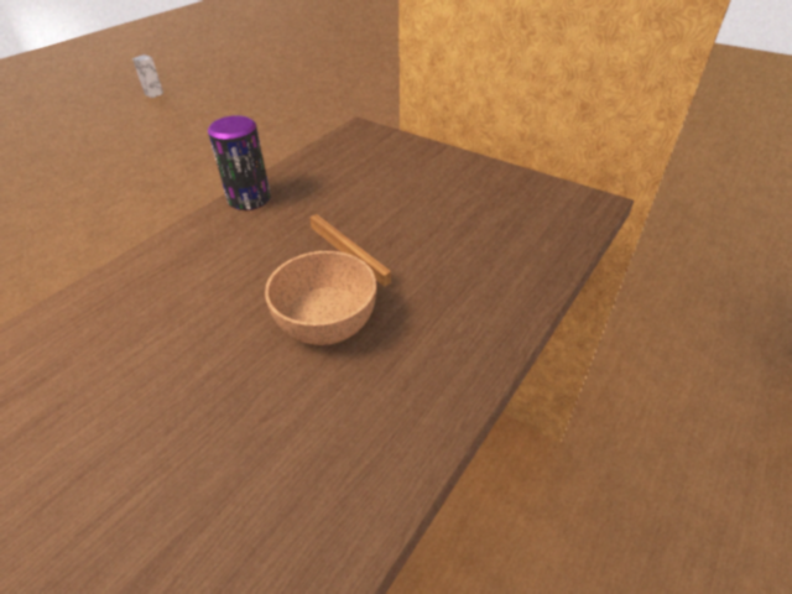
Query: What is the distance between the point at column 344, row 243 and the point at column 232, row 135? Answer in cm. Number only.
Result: 21.1
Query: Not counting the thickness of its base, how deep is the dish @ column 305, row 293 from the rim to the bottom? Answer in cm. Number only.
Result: 4.5
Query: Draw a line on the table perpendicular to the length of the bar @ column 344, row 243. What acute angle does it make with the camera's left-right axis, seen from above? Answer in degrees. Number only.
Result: 39
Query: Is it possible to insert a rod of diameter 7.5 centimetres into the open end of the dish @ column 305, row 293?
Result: yes
